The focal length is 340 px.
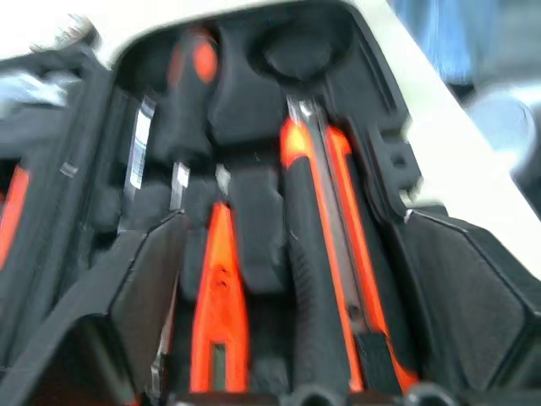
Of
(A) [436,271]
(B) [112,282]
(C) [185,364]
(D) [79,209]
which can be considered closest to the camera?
(B) [112,282]

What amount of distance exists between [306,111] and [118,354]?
122 mm

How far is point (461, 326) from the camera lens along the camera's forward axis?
7.2cm

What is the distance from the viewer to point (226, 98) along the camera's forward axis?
0.521 ft

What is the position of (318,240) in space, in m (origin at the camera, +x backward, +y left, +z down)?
(-0.110, -0.016, 0.012)

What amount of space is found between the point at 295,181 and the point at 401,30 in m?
0.14

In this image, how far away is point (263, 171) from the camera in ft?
0.46

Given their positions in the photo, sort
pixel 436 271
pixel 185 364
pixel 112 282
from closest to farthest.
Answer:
1. pixel 112 282
2. pixel 436 271
3. pixel 185 364

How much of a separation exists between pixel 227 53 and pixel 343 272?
0.430 feet

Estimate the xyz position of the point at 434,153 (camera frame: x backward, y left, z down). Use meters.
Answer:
(-0.152, -0.075, -0.024)

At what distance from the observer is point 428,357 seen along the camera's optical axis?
0.311 feet

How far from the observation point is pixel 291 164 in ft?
0.43

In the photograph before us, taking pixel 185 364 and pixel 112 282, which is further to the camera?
pixel 185 364

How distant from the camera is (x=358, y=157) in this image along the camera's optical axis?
13.2 centimetres

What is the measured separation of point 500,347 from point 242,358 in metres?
0.07

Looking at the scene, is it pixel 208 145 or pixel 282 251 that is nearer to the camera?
pixel 282 251

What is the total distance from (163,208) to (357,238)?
0.08m

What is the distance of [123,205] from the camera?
0.464 ft

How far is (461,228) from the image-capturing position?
0.07m

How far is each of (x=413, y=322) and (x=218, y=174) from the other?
0.308ft

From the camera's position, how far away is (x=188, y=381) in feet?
0.36

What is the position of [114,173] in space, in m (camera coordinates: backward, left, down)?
(-0.155, 0.072, -0.014)
